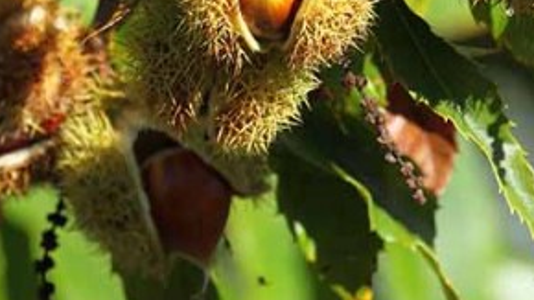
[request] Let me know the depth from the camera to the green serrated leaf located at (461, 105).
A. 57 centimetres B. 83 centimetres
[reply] A. 57 centimetres
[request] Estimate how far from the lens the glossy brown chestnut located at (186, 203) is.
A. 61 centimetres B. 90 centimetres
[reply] A. 61 centimetres
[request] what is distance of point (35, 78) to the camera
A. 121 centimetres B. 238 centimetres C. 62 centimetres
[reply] C. 62 centimetres
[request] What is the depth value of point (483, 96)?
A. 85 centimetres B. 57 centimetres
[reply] B. 57 centimetres
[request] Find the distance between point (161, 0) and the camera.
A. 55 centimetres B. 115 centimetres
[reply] A. 55 centimetres
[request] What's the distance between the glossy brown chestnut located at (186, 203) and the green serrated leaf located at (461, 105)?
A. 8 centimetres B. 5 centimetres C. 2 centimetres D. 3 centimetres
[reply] A. 8 centimetres
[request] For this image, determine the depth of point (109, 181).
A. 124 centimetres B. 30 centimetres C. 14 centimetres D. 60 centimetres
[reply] D. 60 centimetres
